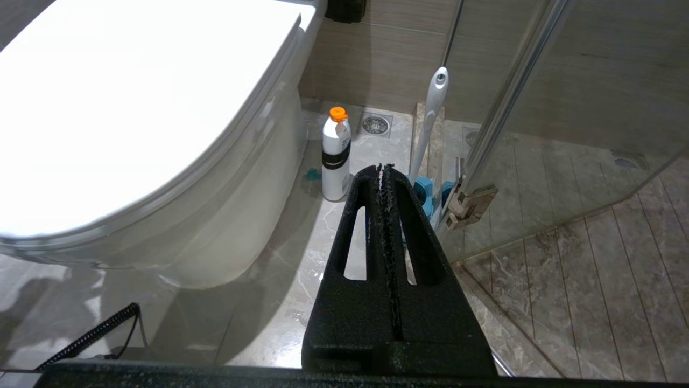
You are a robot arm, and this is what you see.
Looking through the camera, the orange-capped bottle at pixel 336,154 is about 73.6 centimeters away.
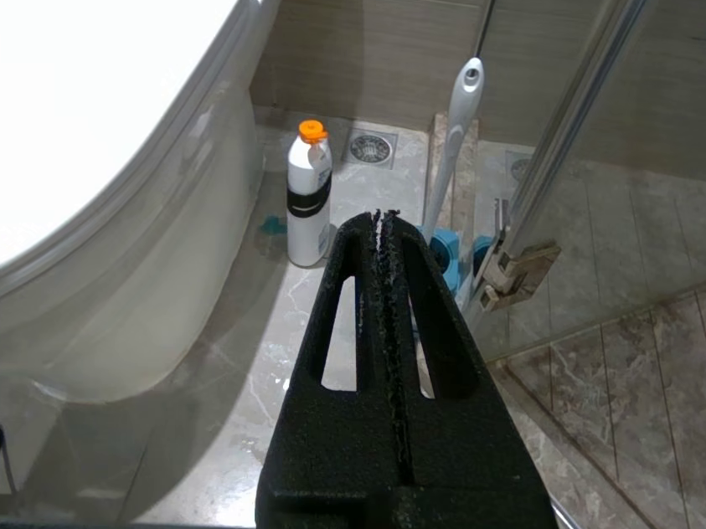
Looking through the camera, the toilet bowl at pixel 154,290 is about 60.3 centimeters away.
